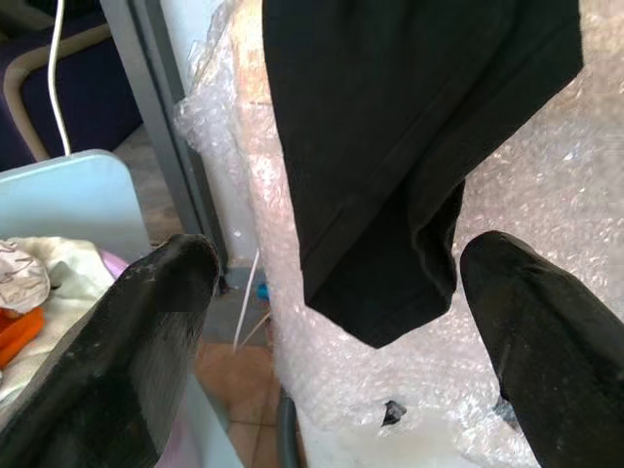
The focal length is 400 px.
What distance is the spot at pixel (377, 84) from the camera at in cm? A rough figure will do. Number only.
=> 17
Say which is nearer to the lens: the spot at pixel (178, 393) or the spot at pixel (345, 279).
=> spot at pixel (178, 393)
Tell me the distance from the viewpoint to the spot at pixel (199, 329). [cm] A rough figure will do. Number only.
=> 9
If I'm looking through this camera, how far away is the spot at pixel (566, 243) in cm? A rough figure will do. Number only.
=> 21
